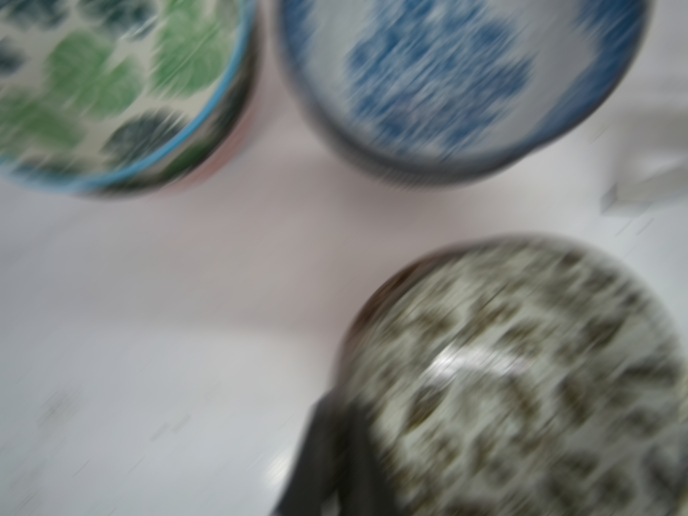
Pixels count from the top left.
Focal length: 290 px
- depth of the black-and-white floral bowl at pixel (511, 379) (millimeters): 131
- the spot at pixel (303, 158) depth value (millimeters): 166
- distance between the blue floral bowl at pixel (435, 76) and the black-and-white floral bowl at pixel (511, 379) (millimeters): 136
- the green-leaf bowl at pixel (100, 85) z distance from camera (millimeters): 144
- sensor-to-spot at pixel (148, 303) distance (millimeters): 166
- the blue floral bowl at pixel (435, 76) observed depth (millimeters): 139
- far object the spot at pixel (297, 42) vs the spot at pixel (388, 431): spot at pixel (388, 431)
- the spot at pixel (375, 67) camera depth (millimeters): 138
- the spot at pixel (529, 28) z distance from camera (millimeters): 121
